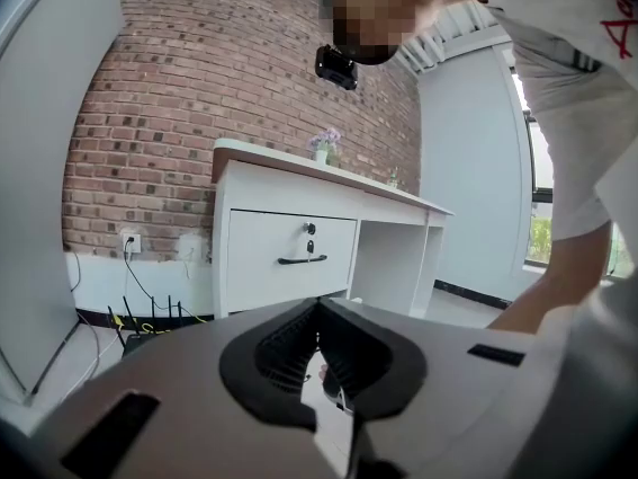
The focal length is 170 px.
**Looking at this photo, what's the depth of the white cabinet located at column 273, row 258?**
12.1 inches

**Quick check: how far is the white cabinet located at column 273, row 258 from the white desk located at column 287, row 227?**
2.6 inches

